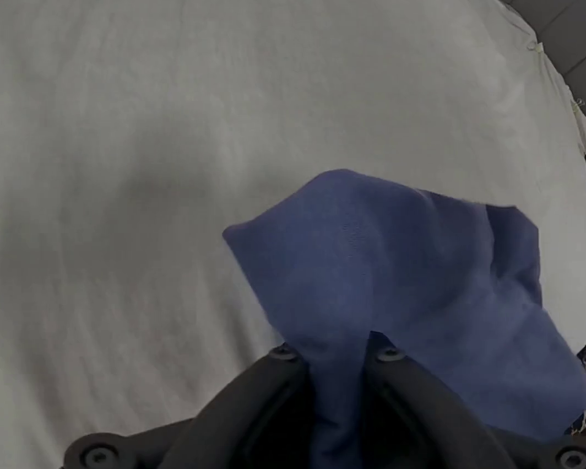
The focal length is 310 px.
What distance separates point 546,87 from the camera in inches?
17.55

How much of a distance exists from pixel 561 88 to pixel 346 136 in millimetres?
689

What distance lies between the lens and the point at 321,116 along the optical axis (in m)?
0.208

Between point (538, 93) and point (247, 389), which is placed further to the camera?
point (538, 93)

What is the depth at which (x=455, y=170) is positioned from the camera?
0.247 meters

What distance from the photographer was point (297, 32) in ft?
0.749

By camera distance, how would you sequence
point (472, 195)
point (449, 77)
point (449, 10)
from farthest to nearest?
point (449, 10)
point (449, 77)
point (472, 195)

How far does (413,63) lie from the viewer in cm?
28.1

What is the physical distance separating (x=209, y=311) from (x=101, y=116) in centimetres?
12.2

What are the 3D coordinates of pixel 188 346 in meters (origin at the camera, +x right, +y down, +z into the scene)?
(-0.049, 0.052, 0.136)

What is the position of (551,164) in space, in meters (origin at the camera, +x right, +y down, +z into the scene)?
(0.380, -0.095, 0.344)

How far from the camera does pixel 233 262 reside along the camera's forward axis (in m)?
0.155

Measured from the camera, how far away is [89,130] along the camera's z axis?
144mm

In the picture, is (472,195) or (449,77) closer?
(472,195)

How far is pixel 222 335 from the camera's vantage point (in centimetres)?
14.3

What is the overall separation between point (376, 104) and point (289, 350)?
21.0 centimetres

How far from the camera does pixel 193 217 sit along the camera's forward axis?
0.507 ft

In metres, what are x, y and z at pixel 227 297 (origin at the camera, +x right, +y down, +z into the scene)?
(-0.032, 0.031, 0.149)

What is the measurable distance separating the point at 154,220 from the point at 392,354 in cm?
12.2

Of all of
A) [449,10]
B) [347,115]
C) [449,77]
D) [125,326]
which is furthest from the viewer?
[449,10]

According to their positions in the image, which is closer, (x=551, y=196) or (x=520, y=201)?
(x=520, y=201)

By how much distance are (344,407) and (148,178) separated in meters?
0.137

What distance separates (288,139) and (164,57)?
0.336 feet
